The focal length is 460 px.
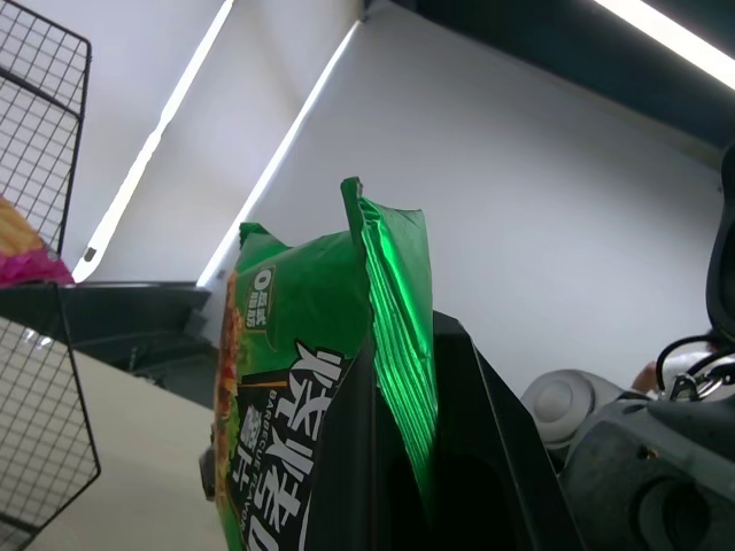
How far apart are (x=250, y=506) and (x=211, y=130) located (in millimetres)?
1421

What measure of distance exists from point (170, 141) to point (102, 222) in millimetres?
285

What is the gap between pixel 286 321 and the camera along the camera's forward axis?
130 mm

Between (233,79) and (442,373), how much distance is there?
1.457 m

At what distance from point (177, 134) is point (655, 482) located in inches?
52.93

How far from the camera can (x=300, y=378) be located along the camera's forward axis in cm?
11.1

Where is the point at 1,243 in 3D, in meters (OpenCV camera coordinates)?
(-0.221, -0.023, 0.269)

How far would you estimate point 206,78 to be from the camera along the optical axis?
1.229m

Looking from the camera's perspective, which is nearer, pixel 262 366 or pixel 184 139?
pixel 262 366

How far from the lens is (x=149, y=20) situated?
38.79 inches

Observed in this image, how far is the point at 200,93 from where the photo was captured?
4.080ft

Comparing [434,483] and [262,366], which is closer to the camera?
[434,483]

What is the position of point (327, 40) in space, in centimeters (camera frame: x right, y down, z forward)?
(-14.1, -89.4, 165.2)

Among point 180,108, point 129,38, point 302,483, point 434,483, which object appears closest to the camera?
point 434,483

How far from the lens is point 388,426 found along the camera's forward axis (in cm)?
6.1

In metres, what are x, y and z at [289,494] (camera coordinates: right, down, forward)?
(-0.019, 0.053, 0.112)

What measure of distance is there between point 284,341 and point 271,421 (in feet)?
0.073

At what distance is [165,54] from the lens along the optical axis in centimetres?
107.4

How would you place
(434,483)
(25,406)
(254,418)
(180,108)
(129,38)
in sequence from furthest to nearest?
(180,108)
(129,38)
(25,406)
(254,418)
(434,483)

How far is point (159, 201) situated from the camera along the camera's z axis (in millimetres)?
1338

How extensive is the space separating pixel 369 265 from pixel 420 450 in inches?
1.13

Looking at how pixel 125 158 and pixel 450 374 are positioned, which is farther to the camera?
pixel 125 158

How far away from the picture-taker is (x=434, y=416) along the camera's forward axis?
65 mm
